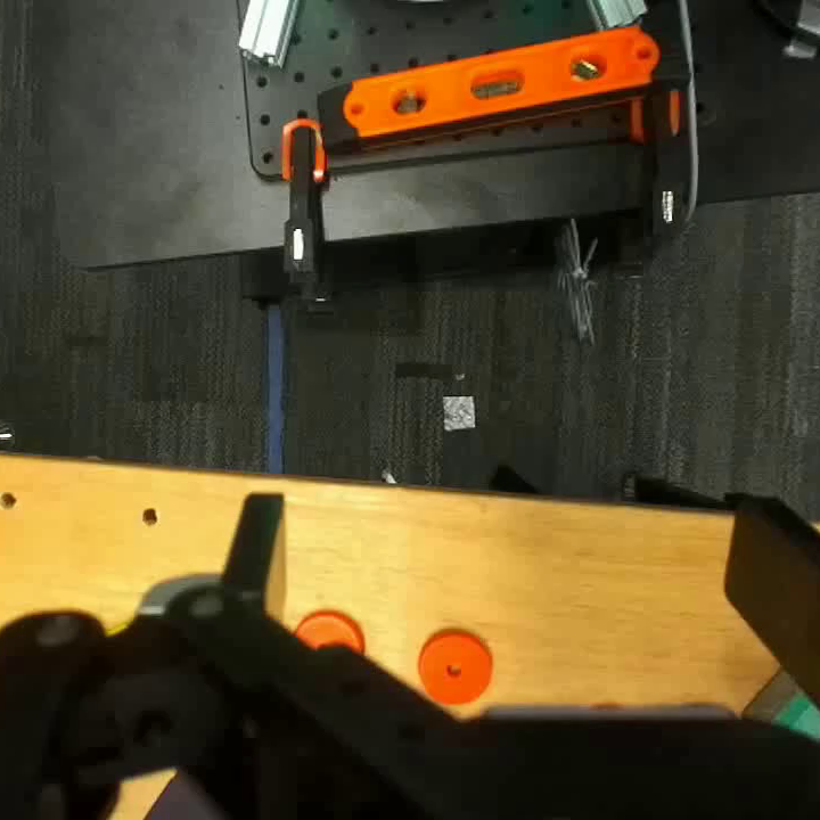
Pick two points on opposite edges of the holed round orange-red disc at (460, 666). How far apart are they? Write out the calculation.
Actual size: about 3.7 cm
Edge pixels: (418, 666), (491, 666)
Apparent size = 491 - 418 = 73 px
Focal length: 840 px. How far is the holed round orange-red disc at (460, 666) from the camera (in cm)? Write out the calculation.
Distance from the camera = focal length * actual size / apparent size = 840 * 3.7 / 73 = 42.6 cm
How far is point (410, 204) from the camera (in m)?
0.530
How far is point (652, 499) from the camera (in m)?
1.176
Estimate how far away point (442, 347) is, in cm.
128.4
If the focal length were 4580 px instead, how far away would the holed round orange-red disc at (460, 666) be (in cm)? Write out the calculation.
Distance from the camera = focal length * actual size / apparent size = 4580 * 3.7 / 73 = 232.1 cm
